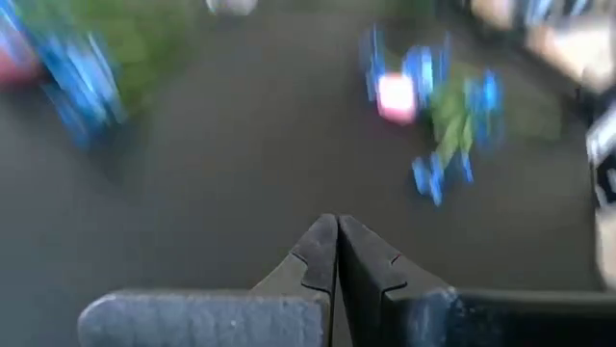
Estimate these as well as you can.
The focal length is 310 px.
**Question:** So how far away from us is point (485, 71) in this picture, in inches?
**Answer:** About 19 in.

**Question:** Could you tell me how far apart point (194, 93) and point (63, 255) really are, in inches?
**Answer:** About 6 in.

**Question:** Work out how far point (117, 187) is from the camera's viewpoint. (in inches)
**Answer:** About 9 in.

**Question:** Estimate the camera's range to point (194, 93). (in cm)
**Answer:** About 29 cm.

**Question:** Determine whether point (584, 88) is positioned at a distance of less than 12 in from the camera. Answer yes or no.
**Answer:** No.

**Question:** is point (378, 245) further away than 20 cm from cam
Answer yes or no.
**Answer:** No.

